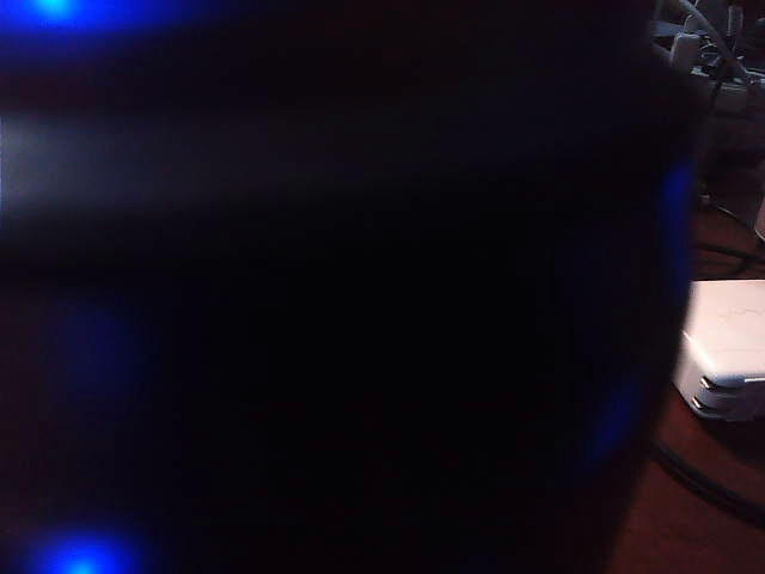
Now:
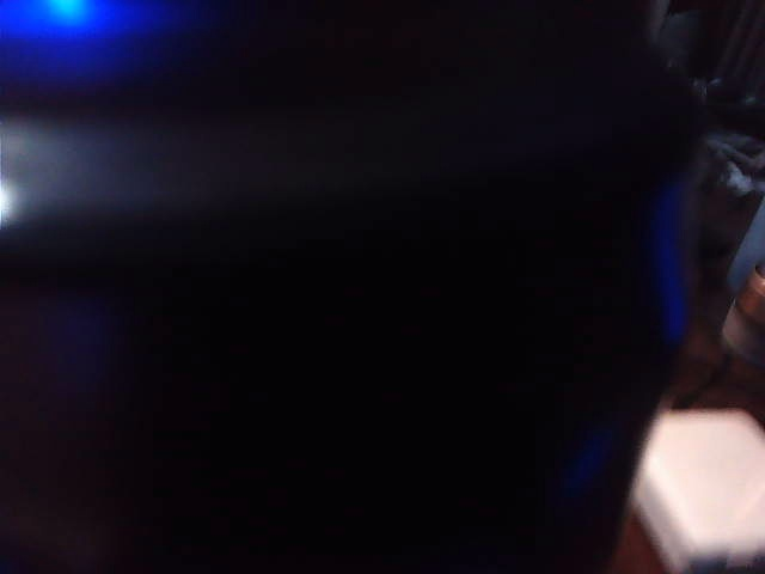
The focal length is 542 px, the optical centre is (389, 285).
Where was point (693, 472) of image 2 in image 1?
[712, 323]
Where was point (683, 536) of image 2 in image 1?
[698, 372]
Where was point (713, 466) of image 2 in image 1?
[733, 318]
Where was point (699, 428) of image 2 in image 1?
[721, 290]
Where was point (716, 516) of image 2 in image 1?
[733, 354]
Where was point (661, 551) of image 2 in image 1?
[679, 396]
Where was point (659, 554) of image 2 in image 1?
[677, 399]
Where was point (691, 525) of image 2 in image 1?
[706, 361]
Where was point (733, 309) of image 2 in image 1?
out of view
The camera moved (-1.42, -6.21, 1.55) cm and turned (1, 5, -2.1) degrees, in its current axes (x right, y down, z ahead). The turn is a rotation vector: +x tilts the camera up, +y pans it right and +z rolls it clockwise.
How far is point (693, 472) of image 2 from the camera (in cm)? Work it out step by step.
Same point in image 1: (712, 323)
Lens distortion: small
Without the rotation = (712, 323) rotated by (-1, -5, 2.1) degrees = (650, 341)
Disparity in y = 341 - 472 = -131 px
Pixels from centre = 341 - 285 = 56 px
Depth = (focal length × move down - pixels from centre × move ahead) / disparity = (542 × (-6.21) - 56 × 1.55) / (-131) = (-3365.82 - 86.8) / (-131) = -3452.62 / (-131) = 26.4 cm
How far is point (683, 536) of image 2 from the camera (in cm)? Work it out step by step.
Same point in image 1: (698, 372)
Lens distortion: small
Without the rotation = (698, 372) rotated by (-1, -5, 2.1) degrees = (636, 388)
Disparity in y = 388 - 536 = -148 px
Pixels from centre = 388 - 285 = 103 px
Depth = (focal length × move down - pixels from centre × move ahead) / disparity = (542 × (-6.21) - 103 × 1.55) / (-148) = (-3365.82 - 159.65) / (-148) = -3525.47 / (-148) = 23.8 cm
